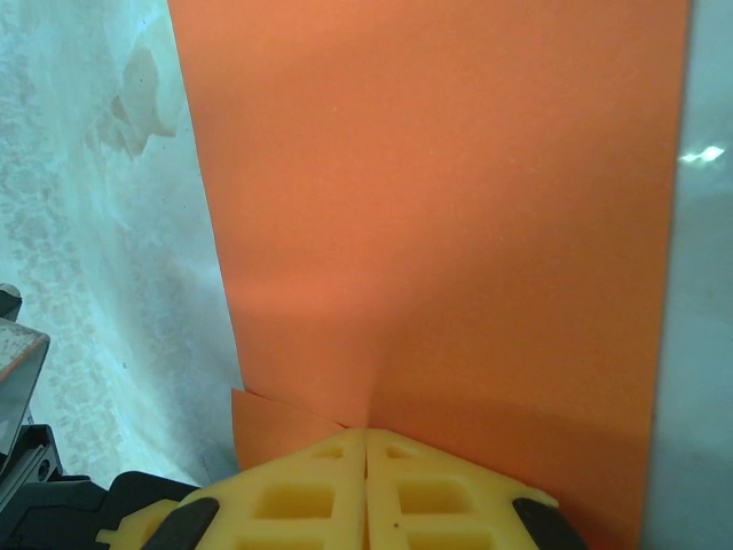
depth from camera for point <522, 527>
approx. 5.6 cm
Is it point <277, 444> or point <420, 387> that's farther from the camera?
point <277, 444>
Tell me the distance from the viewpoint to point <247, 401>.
approx. 12.9 cm
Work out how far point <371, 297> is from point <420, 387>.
approx. 1.9 cm
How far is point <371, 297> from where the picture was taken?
approx. 8.5 cm
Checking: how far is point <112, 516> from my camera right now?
approx. 11.7 cm
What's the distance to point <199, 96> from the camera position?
approx. 11.0 cm
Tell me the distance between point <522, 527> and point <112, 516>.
approx. 11.0 cm
